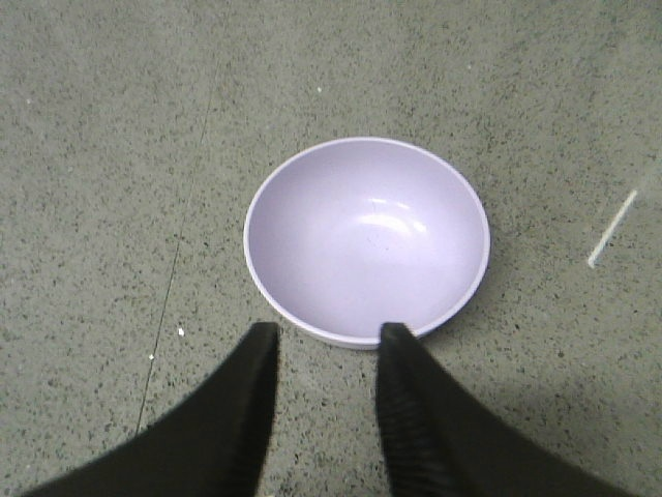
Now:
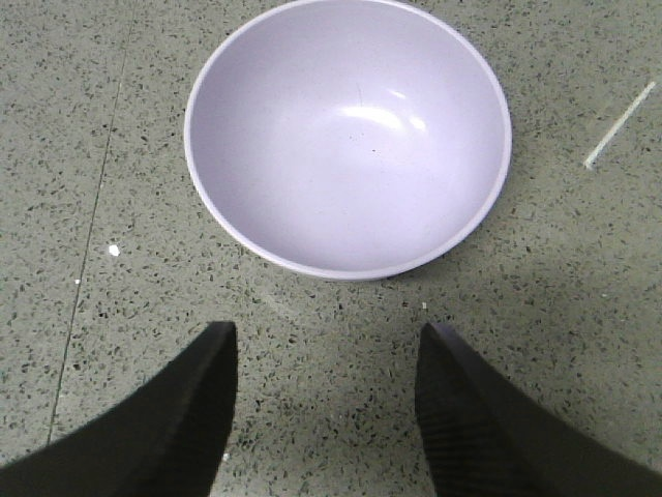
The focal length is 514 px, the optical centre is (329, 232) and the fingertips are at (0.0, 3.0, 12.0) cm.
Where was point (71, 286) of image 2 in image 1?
[146, 360]
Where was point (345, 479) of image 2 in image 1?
out of view
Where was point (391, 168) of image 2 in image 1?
[400, 262]
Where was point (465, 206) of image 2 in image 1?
[458, 289]
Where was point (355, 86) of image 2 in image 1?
[370, 201]
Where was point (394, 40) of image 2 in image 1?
[398, 167]
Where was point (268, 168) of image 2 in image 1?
[303, 262]
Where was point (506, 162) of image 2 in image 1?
[486, 254]
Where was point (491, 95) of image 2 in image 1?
[472, 204]
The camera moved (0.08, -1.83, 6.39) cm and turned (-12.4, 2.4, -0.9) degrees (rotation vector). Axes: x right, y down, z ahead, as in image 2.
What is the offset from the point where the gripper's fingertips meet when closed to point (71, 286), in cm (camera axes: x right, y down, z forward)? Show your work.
Same point in image 1: (146, 360)
Lens distortion: small
Corrected for the turn = (146, 360) rotated by (12.4, -2.4, 0.9) degrees = (126, 244)
Parallax in x = 126 - 71 = 55 px
Pixels from centre = 126 - 329 = -203 px
Depth = (focal length * move right - pixels from centre * move ahead) / parallax = (514 * 0.08 - (-203) * 6.39) / 55 = (41.12 - (-1297.17)) / 55 = 1338.29 / 55 = 24.3 cm
Right of the camera ≈ -12.1 cm
Down from the camera ≈ 2.5 cm
Offset = (right, down, depth) - fingertips = (-12.1, 2.5, 24.3) - (0.0, 3.0, 12.0) = (-12.1, -0.5, 12.3) cm
Between the fingers? no
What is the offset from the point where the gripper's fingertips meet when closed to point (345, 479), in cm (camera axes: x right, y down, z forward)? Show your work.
Same point in image 1: out of view, so can't triangulate
Estimated depth ≈ 21.6 cm
Right of the camera = (x - centre x) * depth / focal length = (345 - 329) * 21.6 / 514 = 0.7 cm
Down from the camera = (y - centre y) * depth / focal length = (479 - 232) * 21.6 / 514 = 10.4 cm
Offset = (right, down, depth) - fingertips = (0.7, 10.4, 21.6) - (0.0, 3.0, 12.0) = (0.7, 7.4, 9.6) cm
Between the fingers? no
